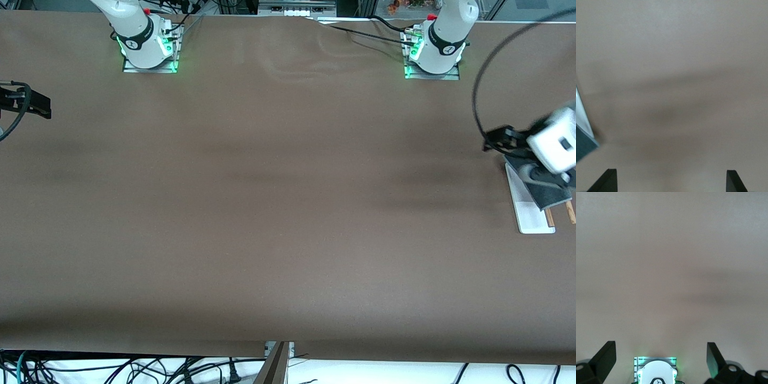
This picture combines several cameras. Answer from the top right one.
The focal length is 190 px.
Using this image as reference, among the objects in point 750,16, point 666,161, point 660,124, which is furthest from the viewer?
point 666,161

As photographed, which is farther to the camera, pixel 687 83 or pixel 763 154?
pixel 763 154

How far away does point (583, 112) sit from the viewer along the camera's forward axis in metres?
0.540

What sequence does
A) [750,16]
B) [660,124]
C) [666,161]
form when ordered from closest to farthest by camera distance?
1. [750,16]
2. [660,124]
3. [666,161]

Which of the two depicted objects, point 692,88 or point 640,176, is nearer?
point 692,88

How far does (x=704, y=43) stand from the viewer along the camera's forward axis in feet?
1.598

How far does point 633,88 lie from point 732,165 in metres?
0.407

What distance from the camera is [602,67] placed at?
50.8 centimetres

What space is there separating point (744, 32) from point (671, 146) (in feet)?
1.284

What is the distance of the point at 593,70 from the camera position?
51.0cm

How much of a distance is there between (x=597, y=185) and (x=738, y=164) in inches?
22.60

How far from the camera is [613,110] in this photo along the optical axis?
1.780 ft

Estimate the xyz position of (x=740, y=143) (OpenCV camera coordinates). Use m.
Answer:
(0.221, 0.152, 0.574)

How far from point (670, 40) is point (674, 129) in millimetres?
258

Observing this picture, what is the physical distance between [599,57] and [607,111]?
150 millimetres

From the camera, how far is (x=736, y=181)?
122 mm

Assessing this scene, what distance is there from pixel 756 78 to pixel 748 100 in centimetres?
6.7

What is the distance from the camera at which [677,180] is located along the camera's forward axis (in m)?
0.616

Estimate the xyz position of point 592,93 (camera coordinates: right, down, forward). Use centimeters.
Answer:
(-21.8, -0.8, 52.8)

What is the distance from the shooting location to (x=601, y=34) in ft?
1.586

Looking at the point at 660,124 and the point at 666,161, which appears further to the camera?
the point at 666,161

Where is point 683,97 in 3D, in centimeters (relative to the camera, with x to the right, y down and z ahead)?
(3.3, 0.5, 53.1)

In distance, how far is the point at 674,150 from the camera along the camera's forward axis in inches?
22.88
